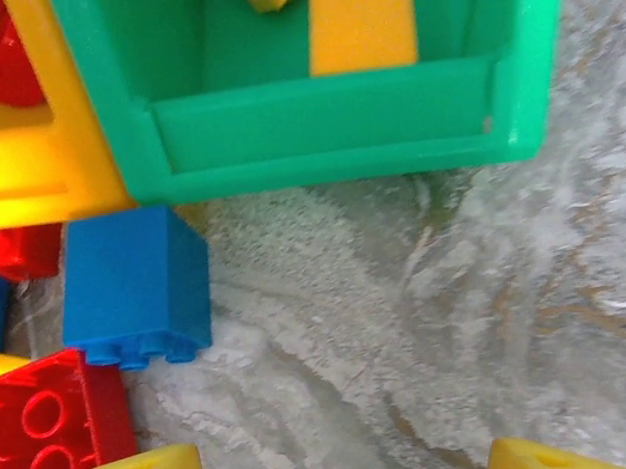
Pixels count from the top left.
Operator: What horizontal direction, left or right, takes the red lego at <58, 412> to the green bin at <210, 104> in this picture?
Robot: Right
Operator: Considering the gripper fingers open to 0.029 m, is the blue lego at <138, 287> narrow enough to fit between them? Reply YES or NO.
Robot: NO
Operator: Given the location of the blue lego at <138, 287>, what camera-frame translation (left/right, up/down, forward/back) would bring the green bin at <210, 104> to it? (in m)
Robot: Left: 0.021 m, down: 0.050 m and forward: 0.004 m
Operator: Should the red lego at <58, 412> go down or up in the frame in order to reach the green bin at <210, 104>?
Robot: Up
